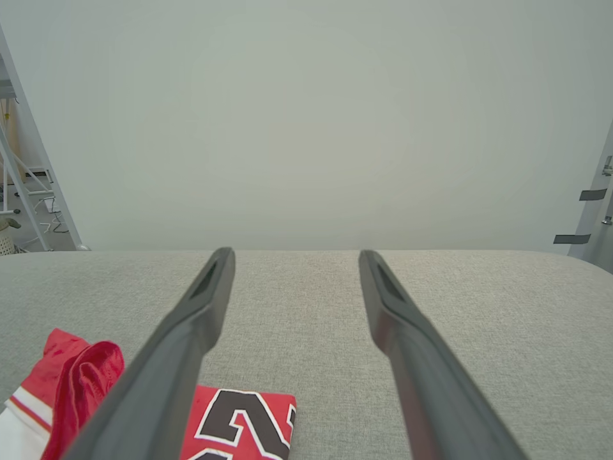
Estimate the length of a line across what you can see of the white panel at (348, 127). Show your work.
Real size: about 118.6 cm
Edge pixels: (38, 127), (610, 127)
Size in pixels = 610 - 38 = 572 px
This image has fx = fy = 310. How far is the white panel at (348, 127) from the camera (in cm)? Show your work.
Distance = focal length * real size / size in pixels = 310 * 118.6 / 572 = 64.3 cm
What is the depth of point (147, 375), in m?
0.064
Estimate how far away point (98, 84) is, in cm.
66.7
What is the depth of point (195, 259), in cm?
49.6
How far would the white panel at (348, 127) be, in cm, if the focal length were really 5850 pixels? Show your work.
Distance = focal length * real size / size in pixels = 5850 * 118.6 / 572 = 1213.0 cm
